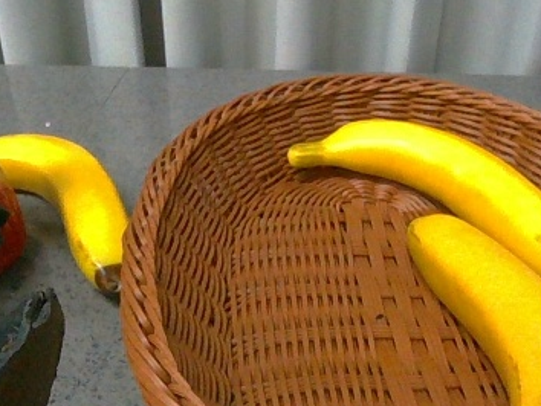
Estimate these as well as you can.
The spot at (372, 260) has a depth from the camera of 34.2 centimeters.
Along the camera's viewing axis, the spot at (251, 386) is 26.7 centimeters out.
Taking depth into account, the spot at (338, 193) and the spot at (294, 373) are 14.9 centimeters apart.
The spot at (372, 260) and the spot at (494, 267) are 7.1 centimeters apart.
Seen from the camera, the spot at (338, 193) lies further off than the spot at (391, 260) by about 5.3 centimeters.
